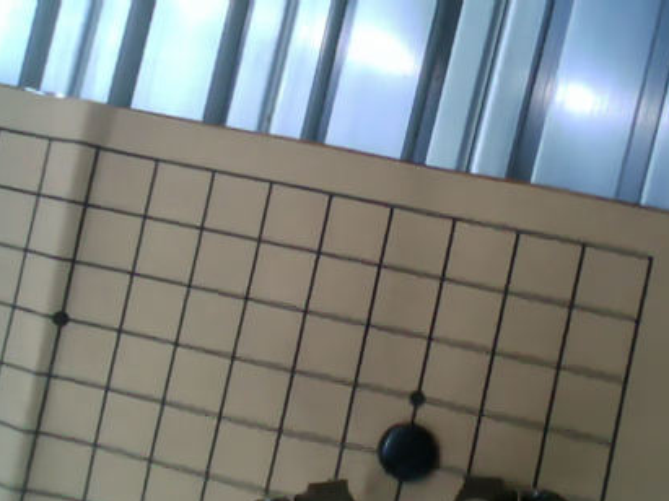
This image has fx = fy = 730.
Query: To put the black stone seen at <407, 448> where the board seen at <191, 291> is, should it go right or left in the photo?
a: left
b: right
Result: a
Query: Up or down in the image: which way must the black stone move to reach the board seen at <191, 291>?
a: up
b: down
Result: a
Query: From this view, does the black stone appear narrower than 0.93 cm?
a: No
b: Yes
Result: a
